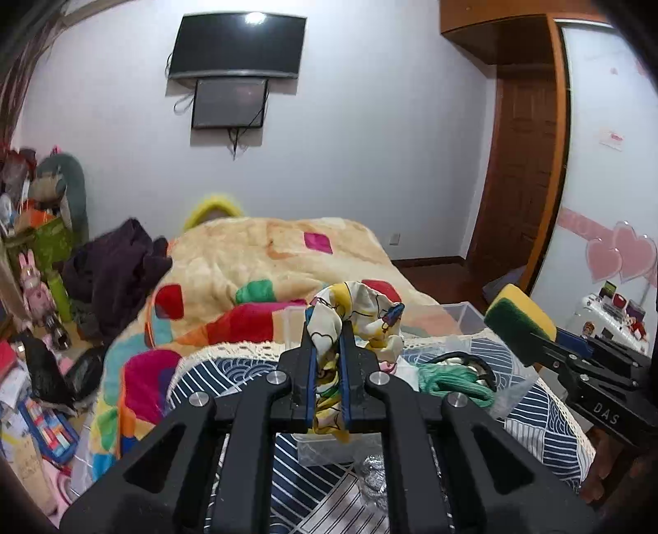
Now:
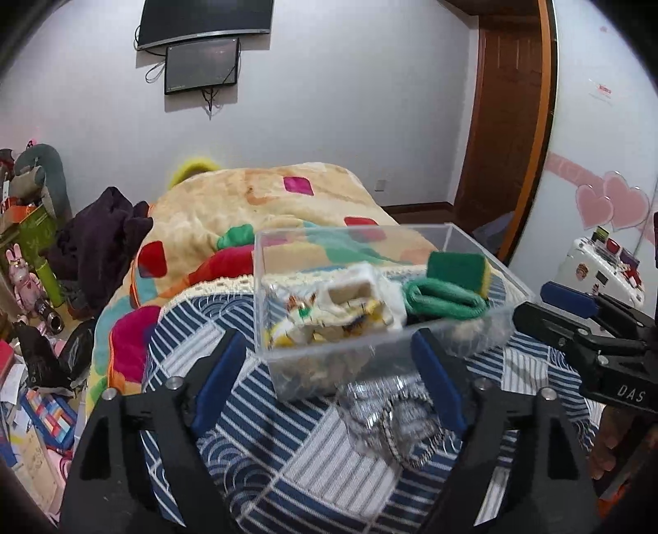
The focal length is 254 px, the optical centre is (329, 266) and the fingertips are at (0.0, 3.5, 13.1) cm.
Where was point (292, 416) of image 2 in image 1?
[311, 479]
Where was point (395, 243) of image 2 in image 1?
[410, 310]
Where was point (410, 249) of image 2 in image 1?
[424, 316]
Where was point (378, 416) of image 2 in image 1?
[389, 484]
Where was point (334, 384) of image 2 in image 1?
[351, 455]
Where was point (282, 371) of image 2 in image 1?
[309, 444]
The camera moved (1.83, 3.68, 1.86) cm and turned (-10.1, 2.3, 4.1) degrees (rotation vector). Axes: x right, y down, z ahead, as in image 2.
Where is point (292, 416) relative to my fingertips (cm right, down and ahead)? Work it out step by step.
In image 1: (311, 479)
Lens distortion: too large to triangulate
Depth ≈ 16.9 cm
Right of the camera ≈ -2.8 cm
Down from the camera ≈ 11.6 cm
Offset = (right, down, depth) - fingertips = (-2.8, 11.6, 16.9) - (0.0, 3.5, 13.1) = (-2.8, 8.1, 3.8) cm
Between the fingers? no
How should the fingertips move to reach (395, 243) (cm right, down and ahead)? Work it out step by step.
In image 1: (410, 310)
Lens distortion: too large to triangulate
Depth ≈ 31.5 cm
Right of the camera ≈ 8.5 cm
Down from the camera ≈ -2.8 cm
Offset = (right, down, depth) - fingertips = (8.5, -2.8, 31.5) - (0.0, 3.5, 13.1) = (8.5, -6.3, 18.4) cm
Between the fingers? no
